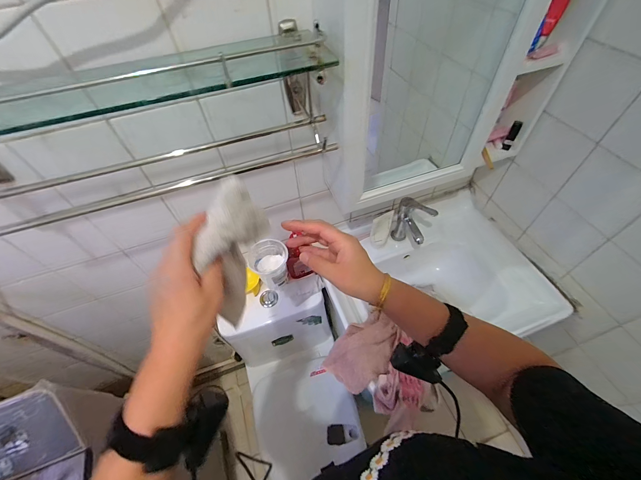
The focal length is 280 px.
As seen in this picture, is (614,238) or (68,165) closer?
(68,165)

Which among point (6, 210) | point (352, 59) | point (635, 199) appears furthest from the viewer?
point (635, 199)

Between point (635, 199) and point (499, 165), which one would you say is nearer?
point (635, 199)

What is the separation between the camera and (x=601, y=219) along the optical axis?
0.65m

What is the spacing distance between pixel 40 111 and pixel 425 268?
1.04m

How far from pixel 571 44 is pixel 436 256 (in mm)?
635

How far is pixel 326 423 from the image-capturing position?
965 millimetres

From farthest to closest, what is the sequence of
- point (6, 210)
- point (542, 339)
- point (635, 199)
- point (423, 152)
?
point (423, 152) > point (542, 339) > point (635, 199) > point (6, 210)

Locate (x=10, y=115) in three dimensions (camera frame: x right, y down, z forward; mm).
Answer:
(-471, -189, 431)

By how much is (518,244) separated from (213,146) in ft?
3.00

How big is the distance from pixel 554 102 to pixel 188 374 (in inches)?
43.45

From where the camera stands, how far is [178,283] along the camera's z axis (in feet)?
0.91

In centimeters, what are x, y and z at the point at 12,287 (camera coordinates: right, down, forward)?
(-74.1, 11.4, 68.3)

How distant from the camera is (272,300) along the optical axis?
0.92 m

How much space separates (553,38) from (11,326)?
1543 millimetres

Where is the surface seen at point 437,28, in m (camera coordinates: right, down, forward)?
(0.413, -0.746, 0.998)

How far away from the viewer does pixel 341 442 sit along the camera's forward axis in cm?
93.8

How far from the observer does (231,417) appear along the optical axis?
1.38 m

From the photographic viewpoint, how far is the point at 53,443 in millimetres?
502

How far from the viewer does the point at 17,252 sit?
609 millimetres

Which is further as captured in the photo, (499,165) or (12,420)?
(499,165)

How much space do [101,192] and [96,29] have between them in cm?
30.1

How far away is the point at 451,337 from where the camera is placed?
0.37 metres
